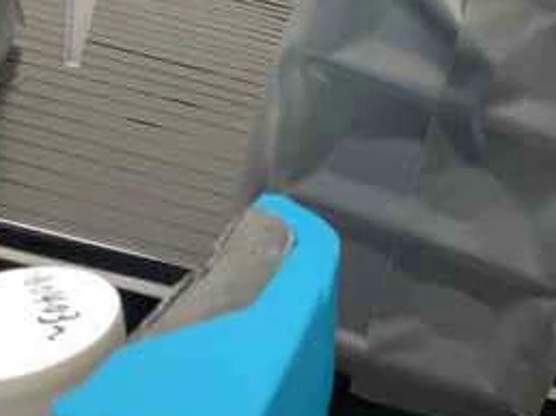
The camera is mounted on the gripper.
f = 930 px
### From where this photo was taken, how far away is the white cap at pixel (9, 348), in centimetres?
The z-distance from the camera to the white cap at pixel (9, 348) is 17.1 centimetres.

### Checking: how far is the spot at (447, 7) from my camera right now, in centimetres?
The spot at (447, 7) lies at roughly 20.8 centimetres from the camera.

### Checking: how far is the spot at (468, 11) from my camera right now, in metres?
The distance from the camera to the spot at (468, 11) is 0.207 metres.

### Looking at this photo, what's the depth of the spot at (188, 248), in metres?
The distance from the camera to the spot at (188, 248) is 0.294 metres.

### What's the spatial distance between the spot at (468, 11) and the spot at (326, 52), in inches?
The distance from the spot at (468, 11) to the spot at (326, 52) is 1.4 inches.

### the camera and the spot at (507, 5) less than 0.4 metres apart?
yes

